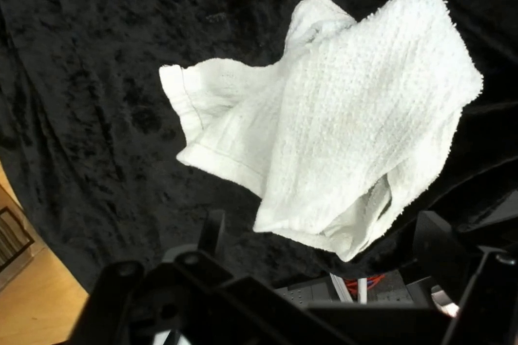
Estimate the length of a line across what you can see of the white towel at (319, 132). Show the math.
Actual size ~ 16.6 cm
Edges: (224, 178), (471, 60)
Size in pixels = sqrt((471 - 224)**2 + (178 - 60)**2) = 274 px
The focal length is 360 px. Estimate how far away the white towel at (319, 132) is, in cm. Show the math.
Distance = focal length * actual size / size in pixels = 360 * 16.6 / 274 = 21.8 cm
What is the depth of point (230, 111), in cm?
22.6
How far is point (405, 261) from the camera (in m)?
0.302
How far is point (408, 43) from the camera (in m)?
0.199
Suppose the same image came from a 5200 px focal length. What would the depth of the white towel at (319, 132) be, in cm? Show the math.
Distance = focal length * actual size / size in pixels = 5200 * 16.6 / 274 = 315.0 cm
